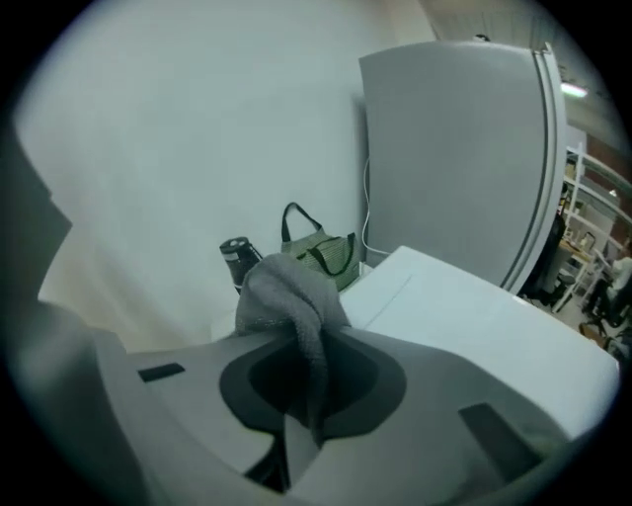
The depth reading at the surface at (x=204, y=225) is 329 mm.
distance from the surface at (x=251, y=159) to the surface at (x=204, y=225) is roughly 211 mm
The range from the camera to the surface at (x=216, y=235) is 354 mm.
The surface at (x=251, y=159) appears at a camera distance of 338 mm.
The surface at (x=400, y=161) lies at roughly 379 mm from the camera.
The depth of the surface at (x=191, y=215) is 303 mm.
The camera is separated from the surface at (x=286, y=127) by 352 mm.
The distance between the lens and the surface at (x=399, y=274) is 176 mm.
